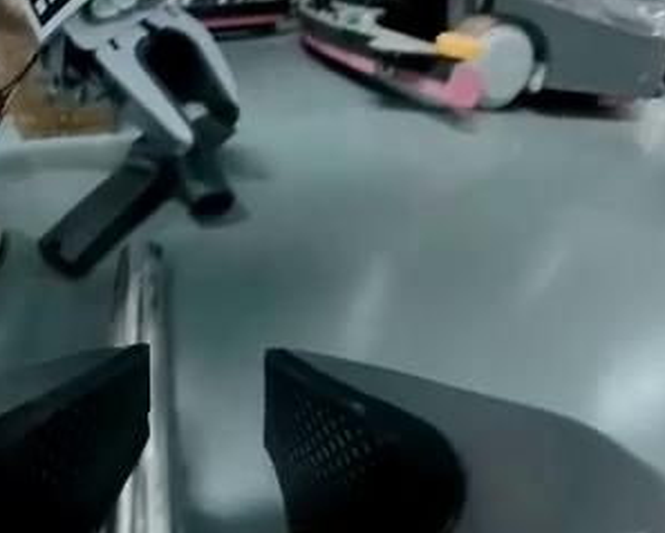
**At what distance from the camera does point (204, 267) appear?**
approximately 236 mm

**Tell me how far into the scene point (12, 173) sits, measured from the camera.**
approximately 257 mm

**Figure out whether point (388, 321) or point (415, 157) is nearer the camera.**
point (388, 321)

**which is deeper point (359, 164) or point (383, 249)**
point (359, 164)

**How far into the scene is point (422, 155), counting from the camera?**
approximately 394 mm

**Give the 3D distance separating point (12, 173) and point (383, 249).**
approximately 402 mm

